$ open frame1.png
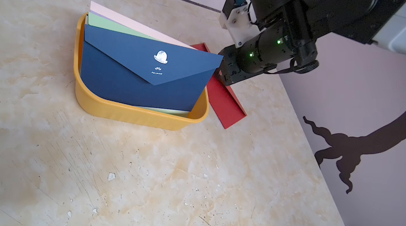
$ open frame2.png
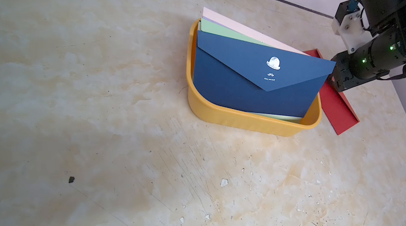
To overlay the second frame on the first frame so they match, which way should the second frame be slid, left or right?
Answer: Left
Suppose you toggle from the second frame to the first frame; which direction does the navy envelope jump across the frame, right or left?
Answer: Left
